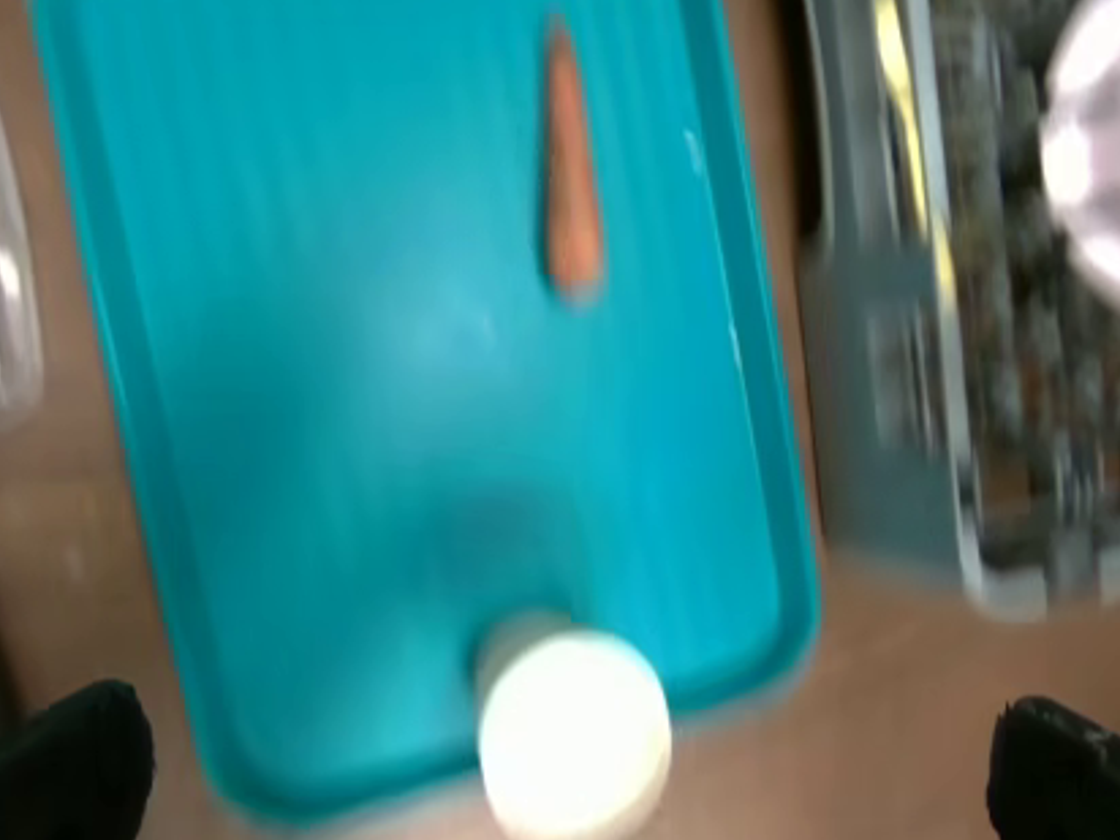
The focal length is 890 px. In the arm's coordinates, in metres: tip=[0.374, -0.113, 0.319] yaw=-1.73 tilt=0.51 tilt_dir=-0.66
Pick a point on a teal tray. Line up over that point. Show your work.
Teal tray: at (441, 455)
Going straight down, the gripper lands at: (387, 479)
Error right in the picture ≈ 0.025 m
Error up in the picture ≈ 0.010 m
Picture right, in the arm's axes = (cos(yaw), sin(yaw)) = (cos(-1.73), sin(-1.73)) = (-0.159, -0.987)
Picture up, in the arm's axes = (-sin(yaw), cos(yaw)) = (0.987, -0.159)
Move = error right * picture right + error up * picture up = 0.025 * (-0.159, -0.987) + 0.010 * (0.987, -0.159) = (0.006, -0.026) m
New position = tip + move = (0.374, -0.113) + (0.006, -0.026) = (0.380, -0.139) m
Length of the move = sqrt(0.006^2 + (-0.026)^2) = 0.027 m
Lined up to begin with (within 0.02 m)? 0.027 >= 0.02, so no
